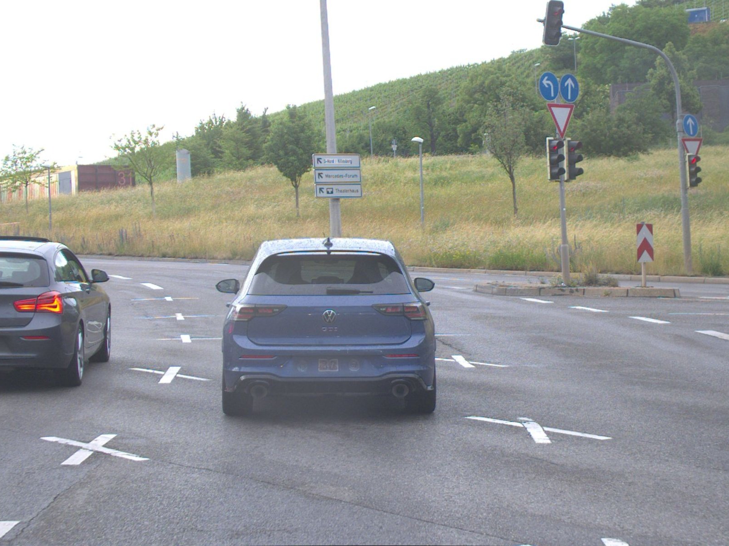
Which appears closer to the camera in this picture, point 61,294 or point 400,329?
point 400,329

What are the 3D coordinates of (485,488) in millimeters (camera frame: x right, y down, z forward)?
(731, 1304, 9482)

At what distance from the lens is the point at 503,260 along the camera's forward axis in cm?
4486

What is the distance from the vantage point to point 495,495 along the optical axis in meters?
9.35

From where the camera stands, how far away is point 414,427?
12.3 meters

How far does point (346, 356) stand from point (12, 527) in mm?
3843

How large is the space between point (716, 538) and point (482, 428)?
4.23 meters

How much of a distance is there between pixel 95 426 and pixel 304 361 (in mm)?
2095

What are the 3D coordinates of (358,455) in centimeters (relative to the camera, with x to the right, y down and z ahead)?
(-4, 126, 1087)

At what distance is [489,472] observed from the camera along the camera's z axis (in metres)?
10.1

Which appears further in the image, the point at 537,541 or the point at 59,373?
the point at 59,373

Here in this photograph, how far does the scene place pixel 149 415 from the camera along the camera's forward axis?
43.3ft

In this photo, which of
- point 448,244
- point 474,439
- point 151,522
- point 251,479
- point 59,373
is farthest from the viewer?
point 448,244

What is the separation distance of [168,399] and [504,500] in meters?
5.80

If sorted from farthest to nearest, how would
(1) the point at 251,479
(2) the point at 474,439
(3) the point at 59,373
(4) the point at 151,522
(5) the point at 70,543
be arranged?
1. (3) the point at 59,373
2. (2) the point at 474,439
3. (1) the point at 251,479
4. (4) the point at 151,522
5. (5) the point at 70,543

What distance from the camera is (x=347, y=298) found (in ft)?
38.8

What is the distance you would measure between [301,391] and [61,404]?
3.31m

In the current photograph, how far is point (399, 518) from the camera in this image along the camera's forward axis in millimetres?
8576

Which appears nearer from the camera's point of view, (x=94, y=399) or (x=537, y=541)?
(x=537, y=541)

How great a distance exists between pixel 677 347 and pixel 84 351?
296 inches

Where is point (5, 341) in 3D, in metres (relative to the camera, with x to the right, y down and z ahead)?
(-3.21, 0.61, 13.96)

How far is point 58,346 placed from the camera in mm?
13984

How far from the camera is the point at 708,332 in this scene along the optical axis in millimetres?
20381
